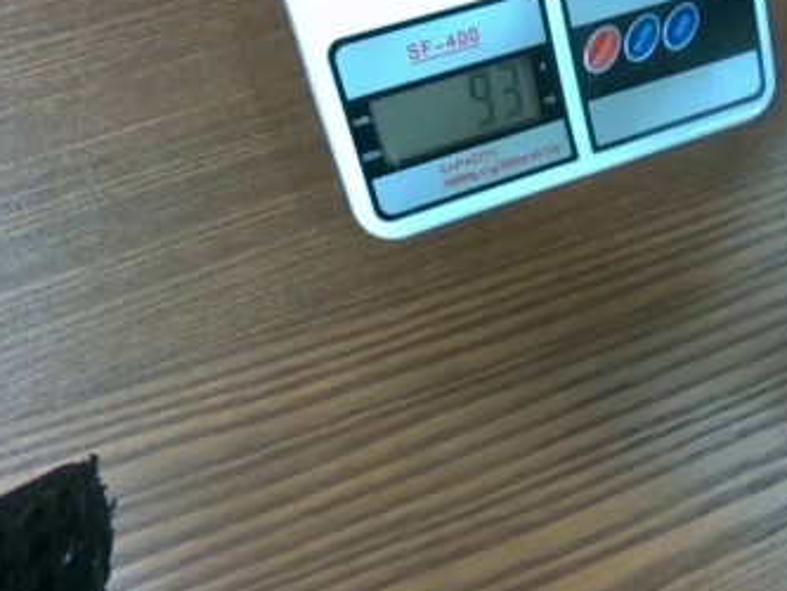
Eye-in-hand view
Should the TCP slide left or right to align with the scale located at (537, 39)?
Right
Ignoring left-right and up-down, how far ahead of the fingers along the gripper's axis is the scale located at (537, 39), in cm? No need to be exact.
17 cm
